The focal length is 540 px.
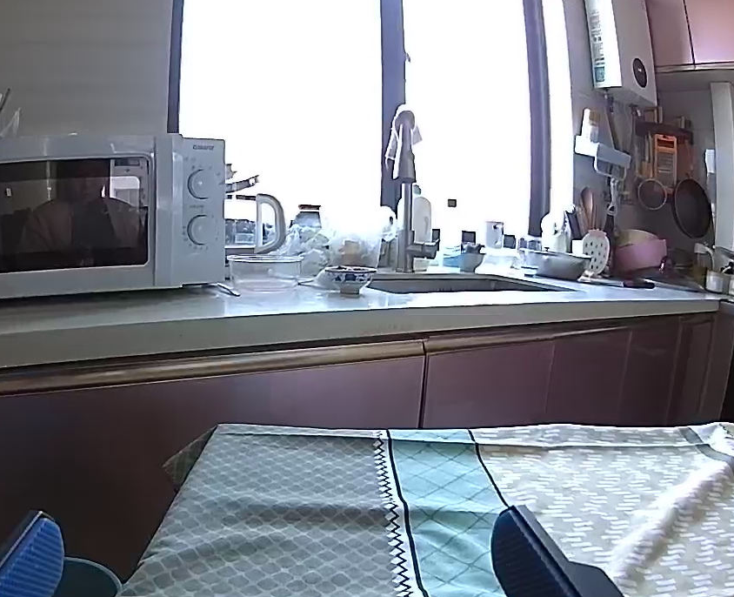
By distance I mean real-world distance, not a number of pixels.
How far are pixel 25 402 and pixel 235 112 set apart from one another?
1.009m

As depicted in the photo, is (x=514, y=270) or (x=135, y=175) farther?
(x=514, y=270)

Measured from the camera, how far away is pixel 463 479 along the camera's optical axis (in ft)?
1.410

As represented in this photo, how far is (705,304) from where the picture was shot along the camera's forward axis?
150.0cm

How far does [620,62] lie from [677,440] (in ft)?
5.888

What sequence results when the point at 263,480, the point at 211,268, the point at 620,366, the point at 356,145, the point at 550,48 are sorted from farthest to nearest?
the point at 550,48
the point at 356,145
the point at 620,366
the point at 211,268
the point at 263,480

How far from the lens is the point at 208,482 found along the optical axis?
385mm

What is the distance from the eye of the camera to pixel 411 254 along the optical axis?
4.644 ft

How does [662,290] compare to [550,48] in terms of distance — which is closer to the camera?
[662,290]

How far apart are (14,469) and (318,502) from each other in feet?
1.390

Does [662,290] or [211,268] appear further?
[662,290]

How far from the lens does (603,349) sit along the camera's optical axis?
114.7 cm

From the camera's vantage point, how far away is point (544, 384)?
1027 mm

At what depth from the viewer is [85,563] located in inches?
12.64

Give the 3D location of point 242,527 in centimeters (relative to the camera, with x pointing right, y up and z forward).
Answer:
(-8.0, -15.2, 32.5)

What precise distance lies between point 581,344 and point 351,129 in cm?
87.5

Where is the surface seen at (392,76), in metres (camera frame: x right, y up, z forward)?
(0.099, 0.686, 1.557)

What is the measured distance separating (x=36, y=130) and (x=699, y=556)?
126.3cm

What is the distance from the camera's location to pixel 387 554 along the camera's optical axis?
314 millimetres

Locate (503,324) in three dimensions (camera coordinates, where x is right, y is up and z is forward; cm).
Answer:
(24.3, -4.1, 93.1)

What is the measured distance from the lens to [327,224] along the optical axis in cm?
131.8

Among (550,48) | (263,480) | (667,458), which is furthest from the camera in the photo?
(550,48)

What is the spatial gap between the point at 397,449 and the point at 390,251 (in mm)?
955
